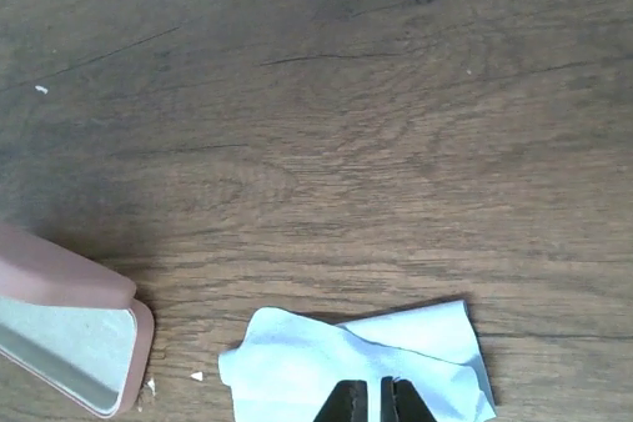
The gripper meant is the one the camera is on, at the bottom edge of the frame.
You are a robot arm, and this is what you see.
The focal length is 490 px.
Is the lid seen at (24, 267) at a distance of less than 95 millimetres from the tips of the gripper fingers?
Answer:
no
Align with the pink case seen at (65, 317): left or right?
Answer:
left
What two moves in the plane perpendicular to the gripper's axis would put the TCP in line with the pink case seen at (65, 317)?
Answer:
left by 20.5 centimetres, down by 11.9 centimetres
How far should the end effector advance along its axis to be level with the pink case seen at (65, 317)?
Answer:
19.5 centimetres
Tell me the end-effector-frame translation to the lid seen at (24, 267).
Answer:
left by 16.1 centimetres, down by 3.8 centimetres, forward by 12.1 centimetres
